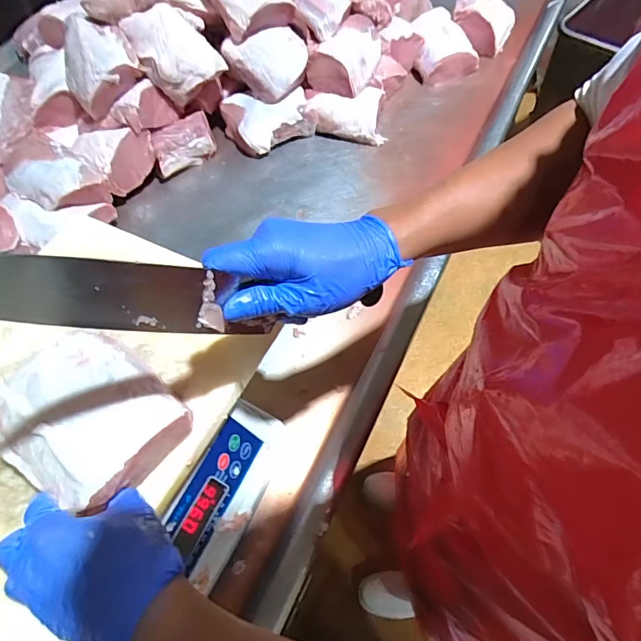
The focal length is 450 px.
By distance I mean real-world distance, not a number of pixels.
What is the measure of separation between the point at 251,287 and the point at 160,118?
0.66 meters

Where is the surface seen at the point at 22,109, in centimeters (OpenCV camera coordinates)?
(-54.4, -38.4, 82.2)

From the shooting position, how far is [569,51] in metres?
1.31

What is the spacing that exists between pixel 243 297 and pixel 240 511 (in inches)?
11.16

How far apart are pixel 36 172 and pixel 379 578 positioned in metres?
1.20

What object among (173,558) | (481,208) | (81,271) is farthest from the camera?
(481,208)

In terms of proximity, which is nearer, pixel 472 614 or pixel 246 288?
pixel 246 288

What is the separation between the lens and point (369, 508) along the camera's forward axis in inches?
51.17

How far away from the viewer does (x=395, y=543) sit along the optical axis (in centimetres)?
127.2

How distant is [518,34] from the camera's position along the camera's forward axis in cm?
105.2

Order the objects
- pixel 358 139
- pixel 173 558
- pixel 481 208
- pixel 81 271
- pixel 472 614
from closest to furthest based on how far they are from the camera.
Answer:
pixel 81 271 < pixel 173 558 < pixel 481 208 < pixel 472 614 < pixel 358 139

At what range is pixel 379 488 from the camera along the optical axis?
131.3 centimetres

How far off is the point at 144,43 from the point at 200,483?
71.8 centimetres

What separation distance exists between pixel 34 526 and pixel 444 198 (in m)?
0.37

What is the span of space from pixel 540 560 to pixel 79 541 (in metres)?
0.28

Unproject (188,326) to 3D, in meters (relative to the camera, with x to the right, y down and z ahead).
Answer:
(-0.090, 0.004, 0.306)

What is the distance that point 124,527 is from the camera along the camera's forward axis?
0.976 ft

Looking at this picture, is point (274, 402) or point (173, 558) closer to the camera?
point (173, 558)

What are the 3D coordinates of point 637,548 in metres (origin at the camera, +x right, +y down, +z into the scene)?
(0.108, 0.078, 0.152)

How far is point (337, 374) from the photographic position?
623 mm

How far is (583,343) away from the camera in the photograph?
0.622ft

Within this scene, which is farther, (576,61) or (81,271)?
(576,61)

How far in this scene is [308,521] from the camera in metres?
0.51
